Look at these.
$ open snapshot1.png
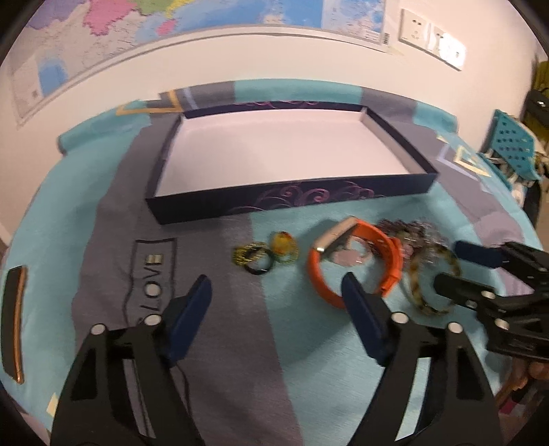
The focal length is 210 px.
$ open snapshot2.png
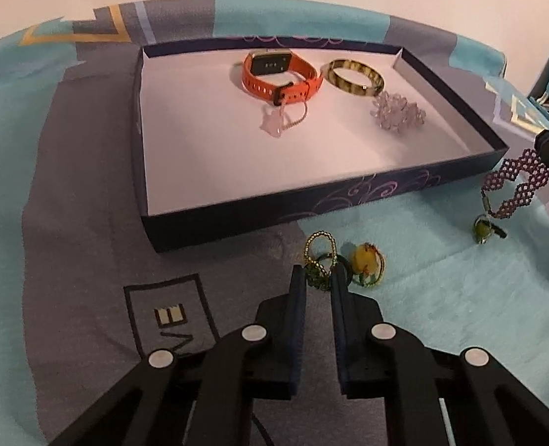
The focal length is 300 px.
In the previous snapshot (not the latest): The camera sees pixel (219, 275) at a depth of 14.0 centimetres.
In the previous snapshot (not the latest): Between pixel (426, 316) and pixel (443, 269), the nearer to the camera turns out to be pixel (426, 316).
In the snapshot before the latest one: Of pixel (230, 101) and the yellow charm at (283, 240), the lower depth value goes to the yellow charm at (283, 240).
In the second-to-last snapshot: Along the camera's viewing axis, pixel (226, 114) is 27.1 centimetres out.
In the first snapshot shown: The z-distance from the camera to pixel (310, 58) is 30.4 centimetres.
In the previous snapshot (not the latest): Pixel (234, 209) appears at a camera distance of 16.9 centimetres.
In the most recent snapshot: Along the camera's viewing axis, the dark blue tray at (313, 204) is 16.4 centimetres out.
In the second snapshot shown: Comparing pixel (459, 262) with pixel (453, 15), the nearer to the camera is pixel (459, 262).
